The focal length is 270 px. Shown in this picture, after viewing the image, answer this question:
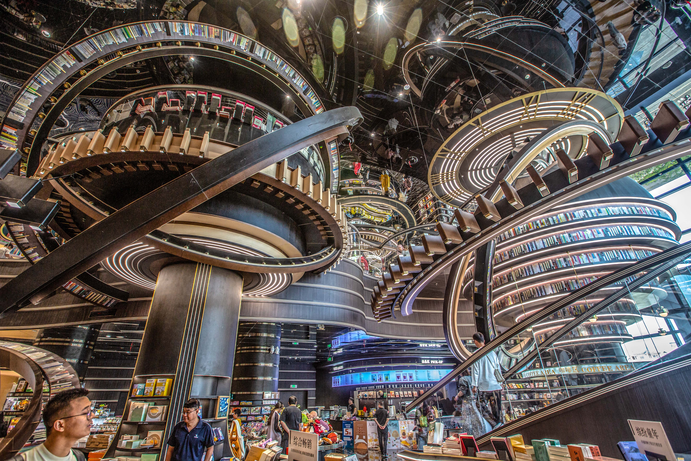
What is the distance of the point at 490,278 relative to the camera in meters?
6.92

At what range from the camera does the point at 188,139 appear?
4.80 m

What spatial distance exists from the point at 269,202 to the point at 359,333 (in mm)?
8541

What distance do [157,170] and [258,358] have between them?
901cm

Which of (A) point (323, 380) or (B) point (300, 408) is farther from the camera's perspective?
(A) point (323, 380)

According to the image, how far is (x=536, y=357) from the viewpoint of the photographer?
4.25m

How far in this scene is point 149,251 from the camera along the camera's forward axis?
21.7 ft

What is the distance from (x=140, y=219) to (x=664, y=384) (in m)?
6.15

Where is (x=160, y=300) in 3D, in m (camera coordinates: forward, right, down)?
(6.56, -4.46, 1.67)

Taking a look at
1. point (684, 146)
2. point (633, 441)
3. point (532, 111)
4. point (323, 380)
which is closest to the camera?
point (633, 441)

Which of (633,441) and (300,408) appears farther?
(300,408)

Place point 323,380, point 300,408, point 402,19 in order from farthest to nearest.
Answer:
point 323,380
point 300,408
point 402,19

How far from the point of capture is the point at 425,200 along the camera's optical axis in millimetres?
20672

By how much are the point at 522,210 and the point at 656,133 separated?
182cm

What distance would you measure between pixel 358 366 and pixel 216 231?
54.6ft

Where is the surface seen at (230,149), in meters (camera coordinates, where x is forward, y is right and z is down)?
(5.76, -2.42, -1.71)

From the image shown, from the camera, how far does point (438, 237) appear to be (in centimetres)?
561

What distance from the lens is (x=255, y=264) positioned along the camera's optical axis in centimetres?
667

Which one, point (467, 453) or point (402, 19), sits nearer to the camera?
point (467, 453)

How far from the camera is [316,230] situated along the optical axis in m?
8.03

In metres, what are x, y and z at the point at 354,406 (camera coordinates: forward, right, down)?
(12.76, 0.42, 8.23)

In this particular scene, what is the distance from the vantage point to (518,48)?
8.91 metres

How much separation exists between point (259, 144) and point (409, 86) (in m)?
10.7
